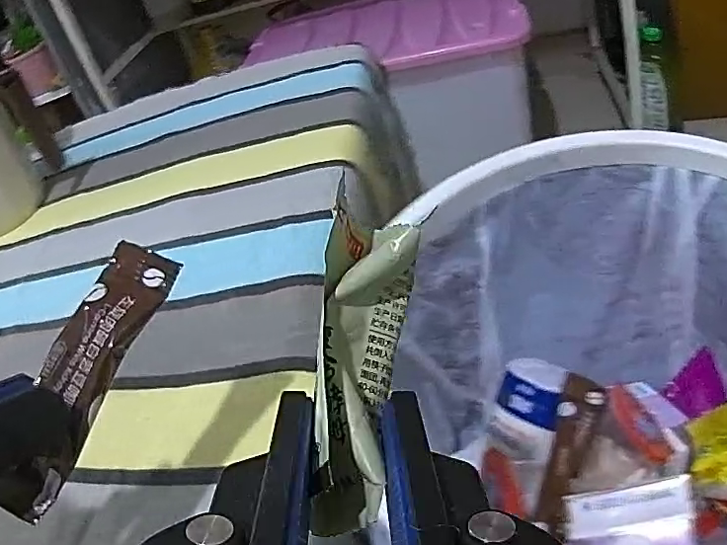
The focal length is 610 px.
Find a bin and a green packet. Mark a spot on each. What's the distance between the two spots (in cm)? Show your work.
Bin: at (605, 254), depth ≈ 31.6 cm
Green packet: at (364, 268), depth ≈ 13.8 cm
Offset in the image plane ≈ 14.2 cm
Depth offset = 31.6 − 13.8 = 17.8 cm
Total distance = √(offset in the image plane² + depth offset²) = √(14.2² + 17.8²) = 22.8 cm
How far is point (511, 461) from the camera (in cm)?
25.6
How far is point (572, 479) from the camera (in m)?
0.237
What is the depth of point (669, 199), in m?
0.287
